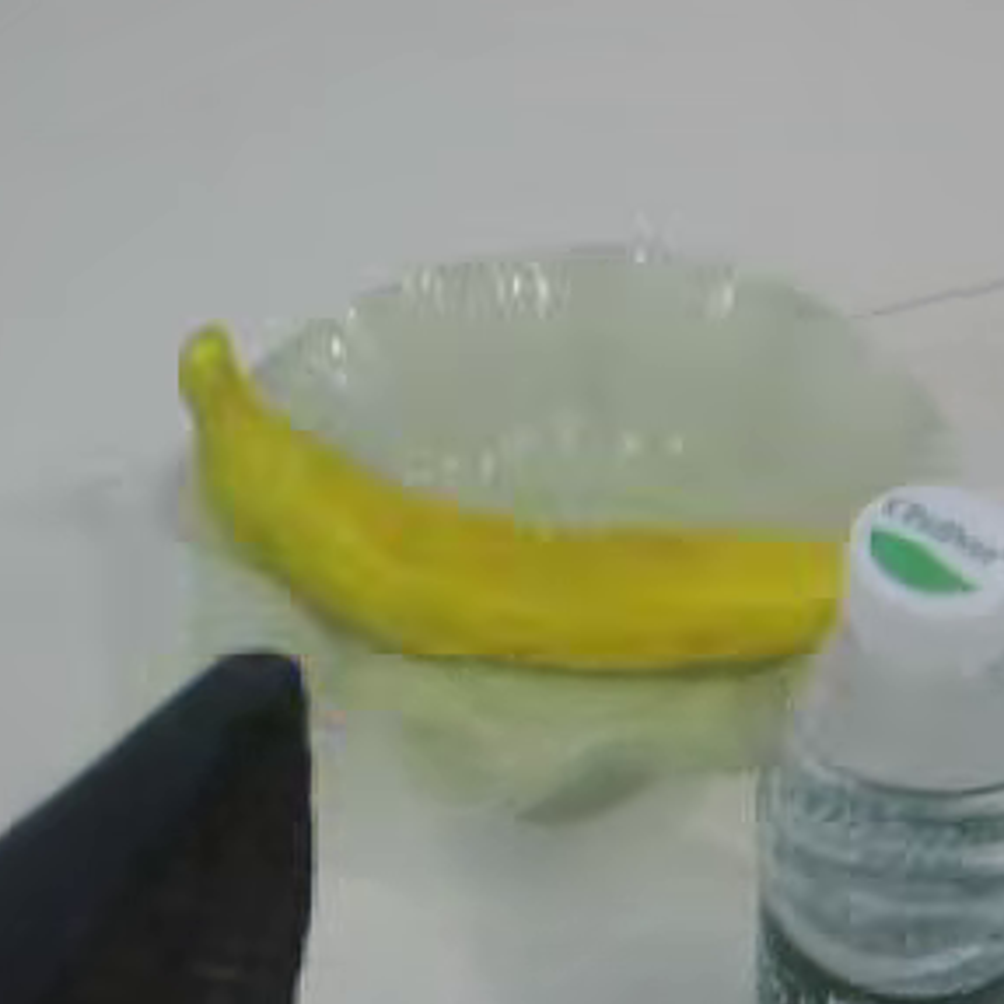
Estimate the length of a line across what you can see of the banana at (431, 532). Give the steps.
Actual span ~ 17.0 cm
Edges: (197, 451), (788, 657)
Span in the image = sqrt((788 - 197)**2 + (657 - 451)**2) = 626 px
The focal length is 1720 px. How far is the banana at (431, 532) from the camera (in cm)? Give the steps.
Distance from the camera = focal length * actual span / span in the image = 1720 * 17.0 / 626 = 46.7 cm
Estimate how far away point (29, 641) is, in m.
0.501
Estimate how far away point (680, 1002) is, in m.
0.414
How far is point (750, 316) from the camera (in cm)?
54.9
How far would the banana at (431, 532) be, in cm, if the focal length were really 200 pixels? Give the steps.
Distance from the camera = focal length * actual span / span in the image = 200 * 17.0 / 626 = 5.4 cm
